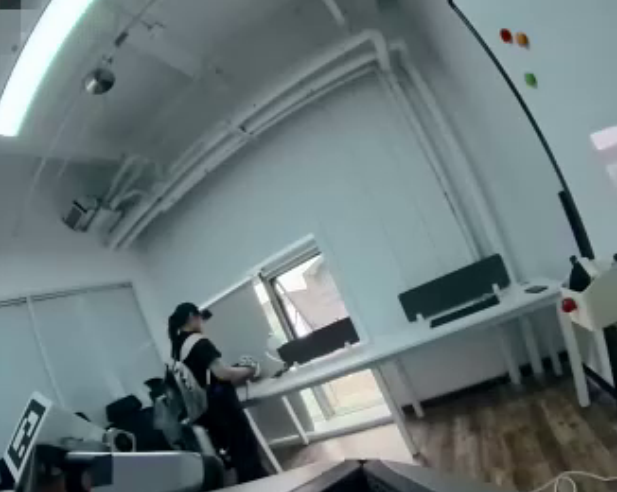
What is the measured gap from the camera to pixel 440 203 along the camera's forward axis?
2045mm

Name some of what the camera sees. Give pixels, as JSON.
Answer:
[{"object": "person", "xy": [207, 364]}]

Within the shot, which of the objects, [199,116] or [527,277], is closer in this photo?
[527,277]

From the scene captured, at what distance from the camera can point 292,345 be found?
2.453 meters

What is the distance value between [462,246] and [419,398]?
4.246ft

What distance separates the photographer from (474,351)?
1827 millimetres

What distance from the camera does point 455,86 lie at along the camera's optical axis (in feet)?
6.665

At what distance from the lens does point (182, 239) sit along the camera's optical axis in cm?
324.5

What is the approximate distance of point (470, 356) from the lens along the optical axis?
6.023ft

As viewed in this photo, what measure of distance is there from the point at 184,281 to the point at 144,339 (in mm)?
822

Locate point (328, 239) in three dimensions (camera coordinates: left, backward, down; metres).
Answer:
(-0.164, -2.447, -0.058)

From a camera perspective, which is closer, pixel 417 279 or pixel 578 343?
pixel 578 343

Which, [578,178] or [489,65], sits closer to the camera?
[578,178]

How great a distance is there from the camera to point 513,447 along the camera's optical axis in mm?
1015

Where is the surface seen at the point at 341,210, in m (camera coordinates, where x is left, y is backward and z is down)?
(-0.267, -2.405, -0.294)

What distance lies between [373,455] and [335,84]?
296.5 cm

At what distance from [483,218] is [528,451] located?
1.576 meters

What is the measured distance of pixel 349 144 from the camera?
2.407 metres
